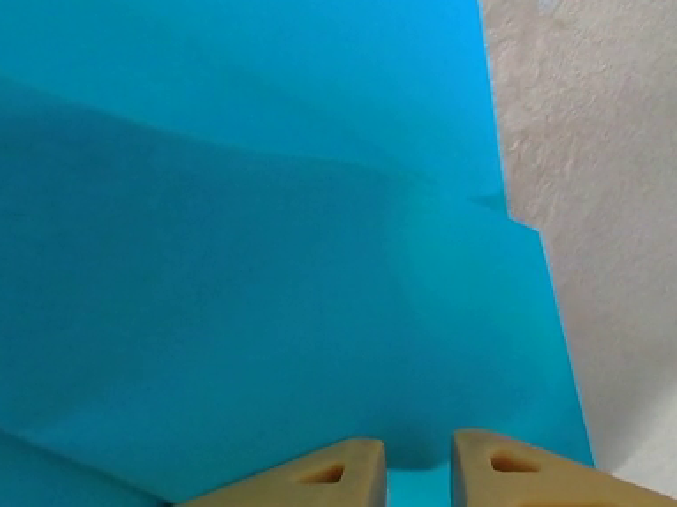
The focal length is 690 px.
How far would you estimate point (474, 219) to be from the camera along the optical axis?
0.313ft

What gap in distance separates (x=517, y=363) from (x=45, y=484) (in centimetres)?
7.3

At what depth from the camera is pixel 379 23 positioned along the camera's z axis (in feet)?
0.24

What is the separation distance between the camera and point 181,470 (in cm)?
7.5

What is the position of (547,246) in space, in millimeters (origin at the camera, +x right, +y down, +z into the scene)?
(34, -1, 110)

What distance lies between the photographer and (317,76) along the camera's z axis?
7.2cm

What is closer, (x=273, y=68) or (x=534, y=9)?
(x=273, y=68)

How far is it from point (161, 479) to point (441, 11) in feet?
0.20

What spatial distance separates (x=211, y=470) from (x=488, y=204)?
0.163 feet

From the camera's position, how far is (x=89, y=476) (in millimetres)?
69

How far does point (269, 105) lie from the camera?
0.228ft

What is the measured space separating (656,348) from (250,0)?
4.95 inches

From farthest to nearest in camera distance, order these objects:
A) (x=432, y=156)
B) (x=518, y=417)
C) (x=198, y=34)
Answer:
(x=518, y=417) → (x=432, y=156) → (x=198, y=34)

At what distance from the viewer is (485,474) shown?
3.04 inches

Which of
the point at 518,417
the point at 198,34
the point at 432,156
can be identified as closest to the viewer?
the point at 198,34

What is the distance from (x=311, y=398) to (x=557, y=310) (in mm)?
51

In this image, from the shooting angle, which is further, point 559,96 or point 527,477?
point 559,96

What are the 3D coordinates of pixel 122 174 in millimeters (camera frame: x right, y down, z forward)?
(-19, -7, 62)

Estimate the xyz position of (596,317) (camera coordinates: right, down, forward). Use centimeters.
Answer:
(4.9, 1.2, 12.7)

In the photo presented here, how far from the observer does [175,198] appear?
66mm

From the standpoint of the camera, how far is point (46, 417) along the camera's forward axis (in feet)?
0.21

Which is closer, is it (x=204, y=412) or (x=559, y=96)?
(x=204, y=412)

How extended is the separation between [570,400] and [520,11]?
0.07 metres
